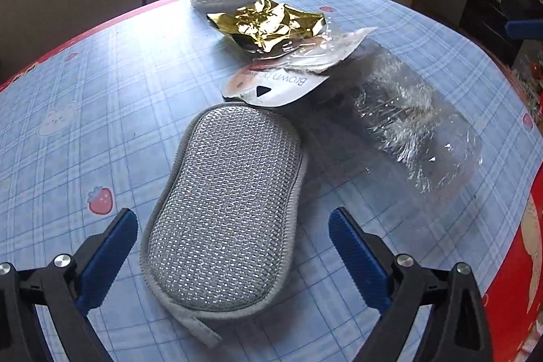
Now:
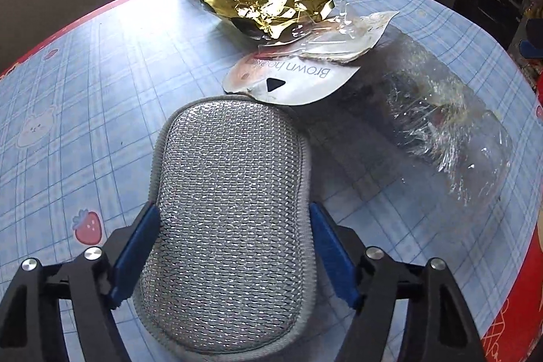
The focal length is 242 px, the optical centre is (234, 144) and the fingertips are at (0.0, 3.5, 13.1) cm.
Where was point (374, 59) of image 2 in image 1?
[348, 70]
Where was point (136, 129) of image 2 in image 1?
[147, 123]
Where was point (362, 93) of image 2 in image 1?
[336, 98]
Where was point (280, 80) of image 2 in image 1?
[267, 87]
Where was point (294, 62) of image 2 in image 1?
[280, 73]
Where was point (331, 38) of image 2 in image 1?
[313, 52]
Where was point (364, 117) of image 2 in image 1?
[340, 119]
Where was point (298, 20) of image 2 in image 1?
[289, 36]
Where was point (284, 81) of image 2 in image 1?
[270, 88]
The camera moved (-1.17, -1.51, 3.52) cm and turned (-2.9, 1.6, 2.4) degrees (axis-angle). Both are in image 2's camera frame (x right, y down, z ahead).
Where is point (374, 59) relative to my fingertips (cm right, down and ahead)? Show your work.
Match in image 1: (348, 70)
Lens distortion: too large to triangulate
Depth ≈ 14.5 cm
Right of the camera ≈ 10.1 cm
Down from the camera ≈ -6.1 cm
Offset = (right, down, depth) − fingertips = (10.1, -6.1, 14.5) − (0.0, 3.5, 13.1) = (10.1, -9.6, 1.4) cm
Is that point where the fingertips would close? no
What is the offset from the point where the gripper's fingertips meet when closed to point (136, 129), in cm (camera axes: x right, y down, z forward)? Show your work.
Match in image 1: (147, 123)
Lens distortion: small
Without the rotation = (147, 123) rotated by (2.9, -1.6, -2.4) degrees = (138, 114)
Shift in y = 114 − 129 = -15 px
Pixels from centre = 114 − 144 = -30 px
Depth = (focal length × move down − pixels from centre × move ahead) / shift = (242 × (-1.51) − (-30) × 3.52) / (-15) = (-365.42 − (-105.6)) / (-15) = -259.82 / (-15) = 17.3 cm
Right of the camera ≈ -7.5 cm
Down from the camera ≈ -1.1 cm
Offset = (right, down, depth) − fingertips = (-7.5, -1.1, 17.3) − (0.0, 3.5, 13.1) = (-7.5, -4.6, 4.2) cm
Is that point where the fingertips would close? no
